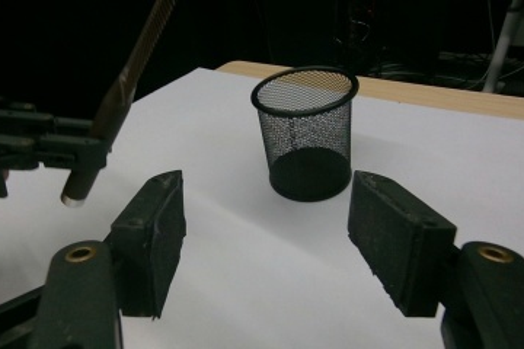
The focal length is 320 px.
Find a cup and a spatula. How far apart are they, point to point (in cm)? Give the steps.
Cup: at (306, 131), depth ≈ 25.0 cm
Spatula: at (130, 71), depth ≈ 19.5 cm
Difference across the image ≈ 12.4 cm
Depth difference = 25.0 − 19.5 = 5.5 cm
Distance = √(difference across the image² + depth difference²) = √(12.4² + 5.5²) = 13.6 cm
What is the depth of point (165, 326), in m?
0.230
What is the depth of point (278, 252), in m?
0.262
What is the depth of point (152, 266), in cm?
7.1
